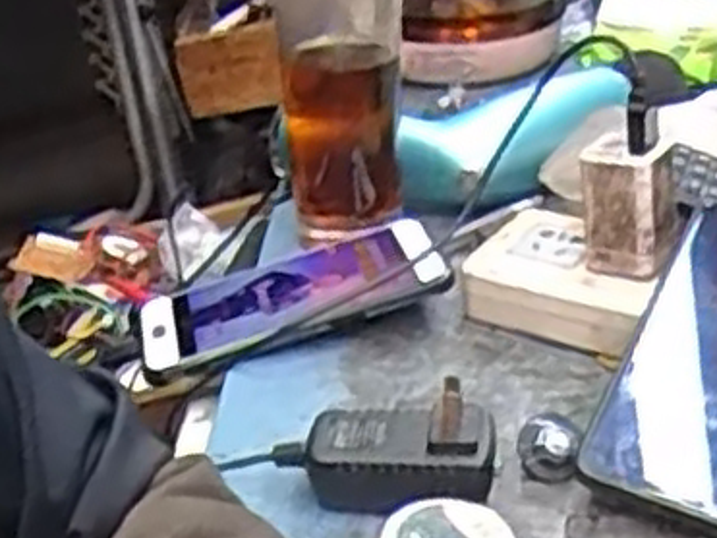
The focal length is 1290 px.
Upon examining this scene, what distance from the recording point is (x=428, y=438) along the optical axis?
501 mm

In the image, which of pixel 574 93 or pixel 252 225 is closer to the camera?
pixel 574 93

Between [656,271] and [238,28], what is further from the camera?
[238,28]

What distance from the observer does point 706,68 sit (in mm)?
852

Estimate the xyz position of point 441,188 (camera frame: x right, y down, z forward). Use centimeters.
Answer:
(4.7, -4.6, 74.6)

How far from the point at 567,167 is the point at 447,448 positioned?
238 millimetres

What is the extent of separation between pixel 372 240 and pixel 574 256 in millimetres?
111

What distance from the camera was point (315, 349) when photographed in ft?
2.025

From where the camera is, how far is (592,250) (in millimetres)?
614

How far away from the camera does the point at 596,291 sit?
23.75 inches

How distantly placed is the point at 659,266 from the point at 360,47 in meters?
0.203

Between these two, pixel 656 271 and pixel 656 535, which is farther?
pixel 656 271

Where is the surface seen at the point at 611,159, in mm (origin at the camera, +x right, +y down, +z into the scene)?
(113, -49, 586)

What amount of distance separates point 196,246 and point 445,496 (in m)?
0.536

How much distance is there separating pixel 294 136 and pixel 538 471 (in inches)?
11.66

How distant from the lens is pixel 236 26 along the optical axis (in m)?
1.527

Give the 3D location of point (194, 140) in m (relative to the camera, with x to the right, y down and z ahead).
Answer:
(-0.274, -0.215, 2.151)

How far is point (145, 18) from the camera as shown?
203.9 centimetres

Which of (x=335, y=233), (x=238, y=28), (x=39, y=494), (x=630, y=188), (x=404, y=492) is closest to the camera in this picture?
(x=39, y=494)

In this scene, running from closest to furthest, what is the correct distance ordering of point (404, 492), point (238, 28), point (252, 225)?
point (404, 492) < point (252, 225) < point (238, 28)

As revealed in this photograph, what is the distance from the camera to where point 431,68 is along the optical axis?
0.934m

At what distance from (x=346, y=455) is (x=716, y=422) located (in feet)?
0.473

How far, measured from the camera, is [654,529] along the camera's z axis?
19.60 inches
